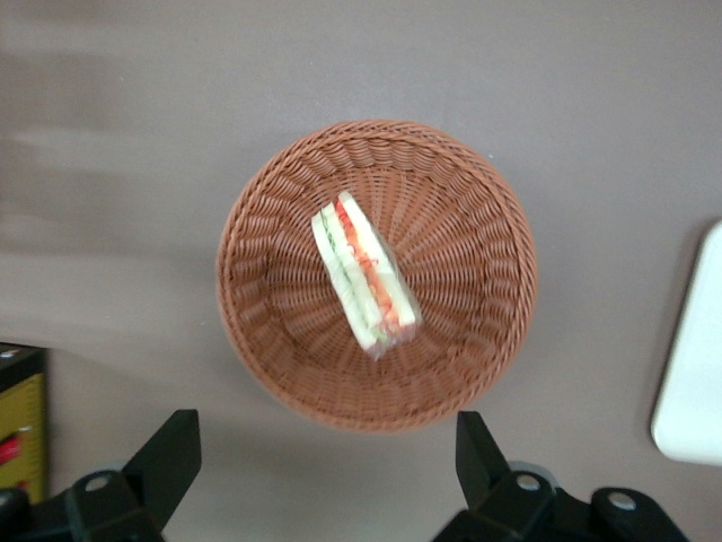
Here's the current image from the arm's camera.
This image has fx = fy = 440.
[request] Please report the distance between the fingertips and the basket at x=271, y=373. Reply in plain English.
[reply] The basket at x=271, y=373 is 27.8 cm away.
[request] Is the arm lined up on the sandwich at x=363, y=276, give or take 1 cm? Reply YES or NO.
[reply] NO
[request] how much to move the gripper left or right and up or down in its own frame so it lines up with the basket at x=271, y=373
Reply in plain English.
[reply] Aligning the claw with the basket at x=271, y=373 in the tool frame takes 7.7 cm to the left and 8.5 cm down.
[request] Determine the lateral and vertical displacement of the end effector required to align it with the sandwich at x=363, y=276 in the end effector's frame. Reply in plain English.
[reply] It's 1.3 cm to the right and 2.1 cm up.
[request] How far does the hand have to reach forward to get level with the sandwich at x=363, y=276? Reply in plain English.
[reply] Approximately 19.5 cm.
